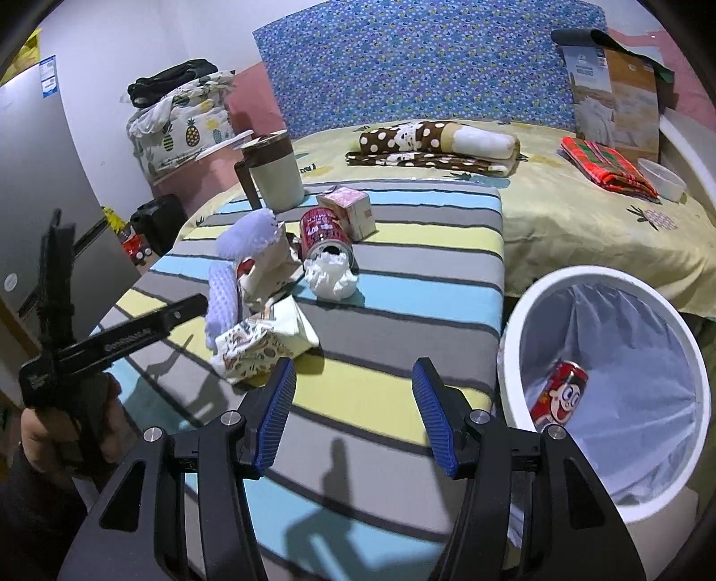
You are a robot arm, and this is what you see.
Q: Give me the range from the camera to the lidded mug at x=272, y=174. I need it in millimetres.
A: The estimated depth of the lidded mug at x=272, y=174 from the camera is 412mm.
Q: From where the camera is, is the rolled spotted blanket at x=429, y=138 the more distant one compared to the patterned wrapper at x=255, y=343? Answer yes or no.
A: Yes
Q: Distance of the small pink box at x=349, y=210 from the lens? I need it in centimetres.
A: From the lens, the small pink box at x=349, y=210 is about 30.1cm away.
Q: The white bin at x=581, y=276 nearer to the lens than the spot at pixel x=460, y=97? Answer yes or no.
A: Yes
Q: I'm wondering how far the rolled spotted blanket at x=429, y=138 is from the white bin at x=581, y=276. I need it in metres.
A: The actual distance between the white bin at x=581, y=276 and the rolled spotted blanket at x=429, y=138 is close to 0.605m.
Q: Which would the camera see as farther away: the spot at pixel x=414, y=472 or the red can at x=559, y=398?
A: For the spot at pixel x=414, y=472 versus the red can at x=559, y=398, the deeper object is the red can at x=559, y=398.
